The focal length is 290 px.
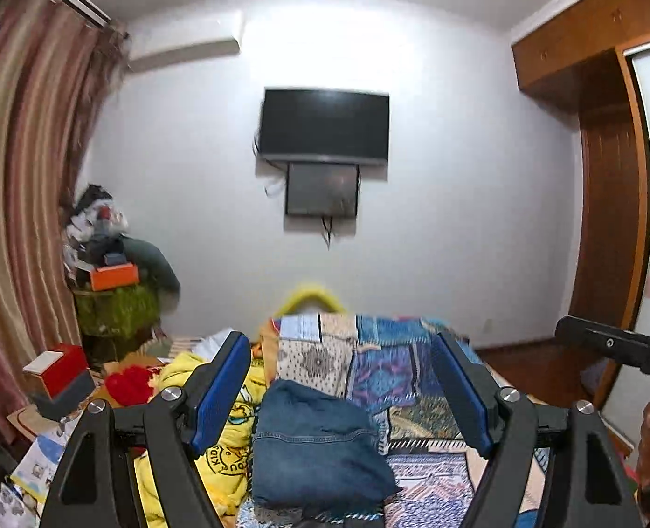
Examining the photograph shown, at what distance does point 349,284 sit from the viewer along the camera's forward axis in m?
1.709

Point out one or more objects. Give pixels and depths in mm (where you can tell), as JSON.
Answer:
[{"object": "folded jeans", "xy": [312, 446], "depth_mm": 430}, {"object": "wooden wardrobe", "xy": [615, 194]}, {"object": "bed", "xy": [438, 478], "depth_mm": 379}, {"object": "dark television", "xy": [326, 124], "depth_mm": 1471}, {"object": "crumpled yellow blanket", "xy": [228, 427]}]

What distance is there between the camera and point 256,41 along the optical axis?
1.398m

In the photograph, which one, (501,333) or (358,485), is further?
(501,333)

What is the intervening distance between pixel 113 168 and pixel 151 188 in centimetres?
40.1

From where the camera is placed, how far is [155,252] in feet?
4.769

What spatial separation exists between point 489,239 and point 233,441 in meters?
1.849

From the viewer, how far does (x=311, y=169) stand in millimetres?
1508

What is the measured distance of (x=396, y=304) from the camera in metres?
1.744

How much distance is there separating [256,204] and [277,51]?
100.7 cm

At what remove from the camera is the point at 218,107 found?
1475 millimetres

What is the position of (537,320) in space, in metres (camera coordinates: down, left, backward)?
(0.464, -1.728, -1.833)

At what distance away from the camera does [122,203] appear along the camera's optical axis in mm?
1535

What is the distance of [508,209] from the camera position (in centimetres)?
166.5

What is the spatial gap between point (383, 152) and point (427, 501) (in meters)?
1.580

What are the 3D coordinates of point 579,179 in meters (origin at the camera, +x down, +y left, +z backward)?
(-0.727, -2.145, -1.625)

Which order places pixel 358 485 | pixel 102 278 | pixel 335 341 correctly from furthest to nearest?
pixel 102 278
pixel 335 341
pixel 358 485

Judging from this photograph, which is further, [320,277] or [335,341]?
[320,277]
